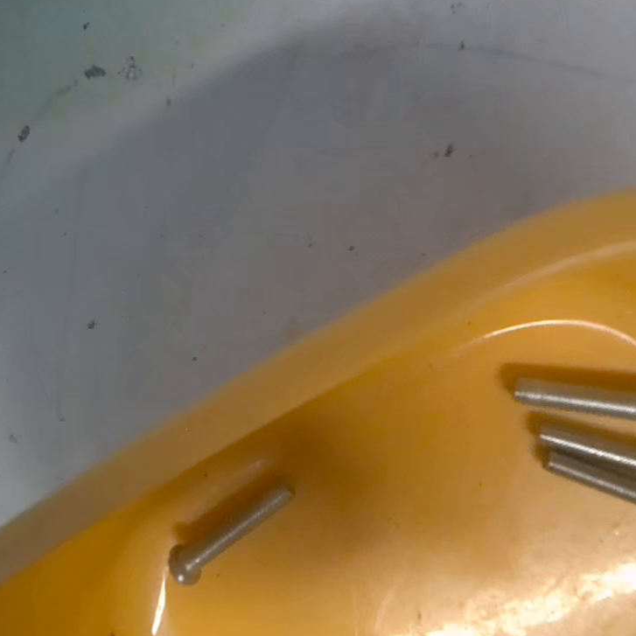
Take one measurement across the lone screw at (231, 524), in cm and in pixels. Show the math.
Physical size ≈ 3.1 cm
Edge pixels: (172, 577), (274, 487)
Apparent size = √((274 − 172)² + (577 − 487)²) = 136 px
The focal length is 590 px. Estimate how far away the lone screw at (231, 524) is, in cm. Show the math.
Distance = focal length × physical size ÷ apparent size = 590 × 3.1 ÷ 136 = 13.4 cm
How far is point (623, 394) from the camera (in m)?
0.115
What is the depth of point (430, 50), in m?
0.115
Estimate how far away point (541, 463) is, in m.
0.122
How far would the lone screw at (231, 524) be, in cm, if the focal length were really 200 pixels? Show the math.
Distance = focal length × physical size ÷ apparent size = 200 × 3.1 ÷ 136 = 4.6 cm
